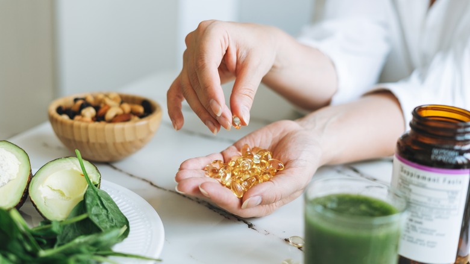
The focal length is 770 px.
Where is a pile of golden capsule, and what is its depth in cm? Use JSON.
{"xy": [244, 169], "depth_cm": 78.6}
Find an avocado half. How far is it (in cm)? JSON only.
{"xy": [61, 186], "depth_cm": 72.5}
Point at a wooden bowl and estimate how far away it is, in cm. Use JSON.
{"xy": [103, 131], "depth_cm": 85.7}
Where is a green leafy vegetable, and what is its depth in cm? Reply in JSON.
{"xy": [102, 206], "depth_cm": 69.2}
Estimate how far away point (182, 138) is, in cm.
101.6
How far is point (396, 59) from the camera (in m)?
1.21
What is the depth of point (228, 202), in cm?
72.3
